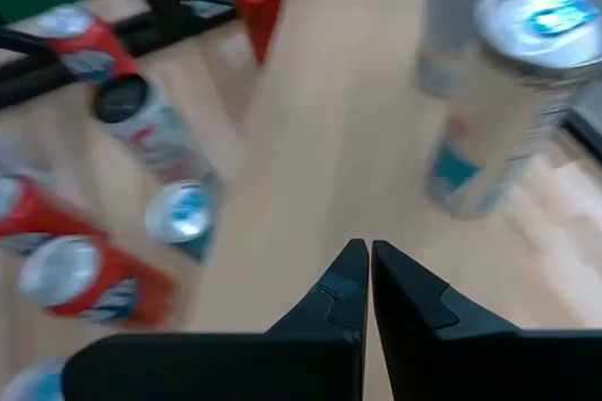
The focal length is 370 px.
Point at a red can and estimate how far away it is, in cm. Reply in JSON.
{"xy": [88, 281], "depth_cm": 27.0}
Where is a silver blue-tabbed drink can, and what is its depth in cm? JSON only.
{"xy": [546, 46], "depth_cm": 13.1}
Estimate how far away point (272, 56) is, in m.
0.323
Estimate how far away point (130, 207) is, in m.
0.432
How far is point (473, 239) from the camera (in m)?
0.242
